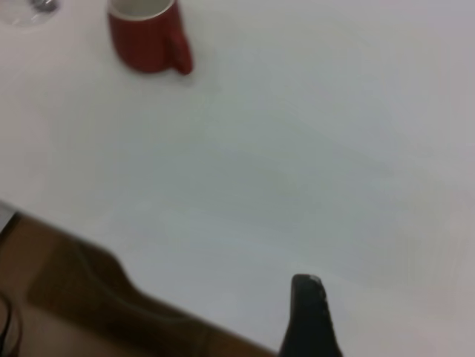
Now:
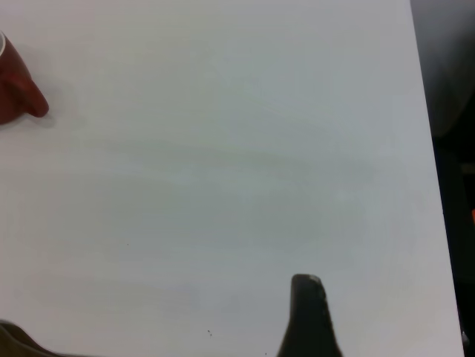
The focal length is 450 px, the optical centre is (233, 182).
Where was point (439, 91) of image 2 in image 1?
out of view
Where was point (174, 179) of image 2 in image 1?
[288, 164]
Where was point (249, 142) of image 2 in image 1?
[372, 148]
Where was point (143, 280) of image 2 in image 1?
[236, 250]
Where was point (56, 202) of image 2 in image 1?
[178, 156]
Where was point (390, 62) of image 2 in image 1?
out of view
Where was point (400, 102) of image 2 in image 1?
out of view
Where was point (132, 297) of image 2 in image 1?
[222, 261]
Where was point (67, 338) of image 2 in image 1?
[157, 278]
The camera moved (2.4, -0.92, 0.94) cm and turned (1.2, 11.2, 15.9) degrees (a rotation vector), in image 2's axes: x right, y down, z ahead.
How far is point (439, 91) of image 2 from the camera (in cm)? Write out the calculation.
Match in image 1: out of view, so can't triangulate
Estimated depth ≈ 114.0 cm
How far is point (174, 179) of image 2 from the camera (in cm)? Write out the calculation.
Match in image 1: (288, 164)
Lens distortion: small
Without the rotation = (288, 164) rotated by (-1.2, -11.2, -15.9) degrees = (195, 171)
Parallax in x = 195 − 174 = 21 px
Pixels from centre = 195 − 233 = -38 px
Depth = (focal length × move right − pixels from centre × move ahead) / parallax = (450 × 2.4 − (-38) × 0.94) / 21 = (1080 − (-35.72)) / 21 = 1115.72 / 21 = 53.1 cm
